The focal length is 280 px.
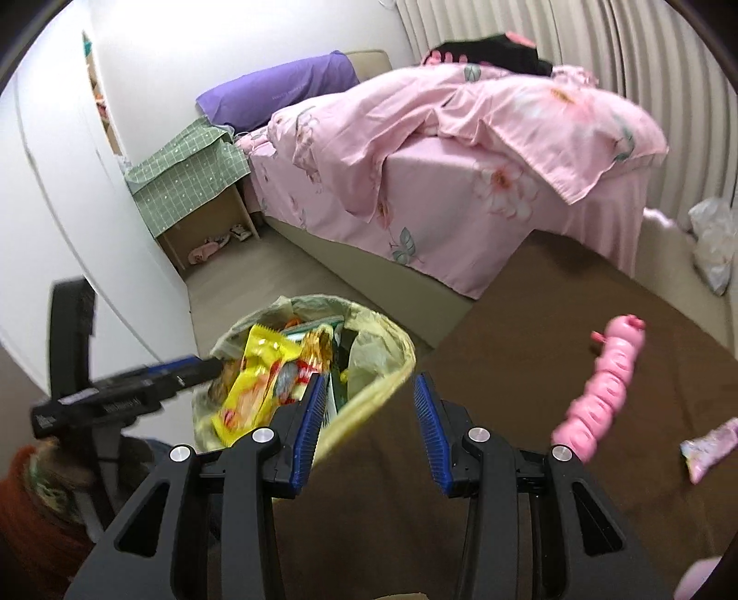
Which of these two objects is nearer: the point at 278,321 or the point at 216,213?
the point at 278,321

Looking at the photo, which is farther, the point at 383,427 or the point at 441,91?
the point at 441,91

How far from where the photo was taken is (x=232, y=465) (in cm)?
6.2

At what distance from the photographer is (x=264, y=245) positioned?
1.602 meters

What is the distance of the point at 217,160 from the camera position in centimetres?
124.6

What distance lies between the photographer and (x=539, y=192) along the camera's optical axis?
0.942 ft

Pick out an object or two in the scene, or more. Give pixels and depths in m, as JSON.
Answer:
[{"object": "brown table", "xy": [530, 360], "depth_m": 0.195}]

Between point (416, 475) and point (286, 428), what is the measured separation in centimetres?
11.6

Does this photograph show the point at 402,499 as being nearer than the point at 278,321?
Yes

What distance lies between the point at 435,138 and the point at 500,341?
40.2 centimetres

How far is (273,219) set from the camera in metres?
1.496

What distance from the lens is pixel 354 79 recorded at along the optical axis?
1613mm

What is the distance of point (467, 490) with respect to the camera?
0.065 m

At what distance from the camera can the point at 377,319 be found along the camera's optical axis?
0.937 feet

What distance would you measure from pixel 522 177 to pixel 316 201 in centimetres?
69.4

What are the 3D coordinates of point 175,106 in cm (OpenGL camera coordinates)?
(-127.3, 133.7, -118.3)

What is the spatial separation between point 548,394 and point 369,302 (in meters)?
0.863

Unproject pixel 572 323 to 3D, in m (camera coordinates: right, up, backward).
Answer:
(0.180, -0.012, -0.206)
